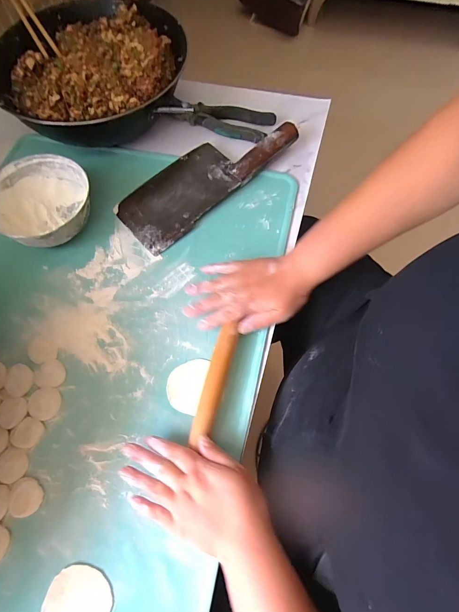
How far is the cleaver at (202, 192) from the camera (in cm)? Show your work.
Edge pixels: (138, 242), (290, 122)
Physical size ≈ 29.5 cm
Apparent size = √((290 − 138)² + (242 − 122)²) = 194 px
Focal length ≈ 310 px
Distance from the camera = focal length × physical size / apparent size = 310 × 29.5 / 194 = 47.1 cm
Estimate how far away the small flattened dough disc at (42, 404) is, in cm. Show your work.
Edge pixels: (27, 404), (61, 404)
Physical size ≈ 4.1 cm
Apparent size = 61 − 27 = 34 px
Distance from the camera = focal length × physical size / apparent size = 310 × 4.1 / 34 = 37.4 cm
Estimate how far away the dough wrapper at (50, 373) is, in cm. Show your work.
Edge pixels: (34, 373), (66, 373)
Physical size ≈ 4.0 cm
Apparent size = 66 − 34 = 32 px
Distance from the camera = focal length × physical size / apparent size = 310 × 4.0 / 32 = 38.8 cm
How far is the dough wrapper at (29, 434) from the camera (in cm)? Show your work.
Edge pixels: (14, 446), (40, 421)
Physical size ≈ 4.3 cm
Apparent size = √((40 − 14)² + (446 − 421)²) = 36 px
Distance from the camera = focal length × physical size / apparent size = 310 × 4.3 / 36 = 37.0 cm
